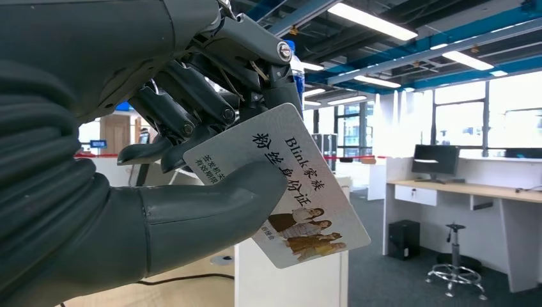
Which is closest to the camera between pixel column 338, row 264 and pixel column 516, row 222?
(A) pixel column 516, row 222 (B) pixel column 338, row 264

(B)

How far does pixel column 321, row 263 lie from the point of view of this shot?
(A) 0.440 meters (B) 0.665 meters

(A)

Can you tell how far pixel column 269, row 268 is from the camera?
(A) 0.836 meters (B) 0.187 meters (C) 0.396 meters (D) 1.767 meters

(C)

How much distance lies between pixel column 338, row 264 and pixel column 321, row 263, point to point?
(A) 0.036 meters (B) 0.053 meters (C) 0.118 meters (D) 0.079 meters

(A)

